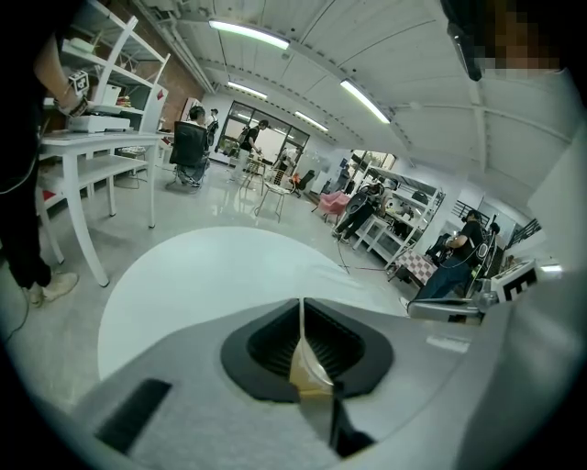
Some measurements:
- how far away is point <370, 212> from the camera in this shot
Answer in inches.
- 88.1 in
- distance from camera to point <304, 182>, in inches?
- 171.0 in
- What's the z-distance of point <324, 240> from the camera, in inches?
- 89.3 in
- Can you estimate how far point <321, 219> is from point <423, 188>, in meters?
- 2.359 m
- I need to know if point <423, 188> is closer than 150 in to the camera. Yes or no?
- yes
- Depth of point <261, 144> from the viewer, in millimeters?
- 4229 mm
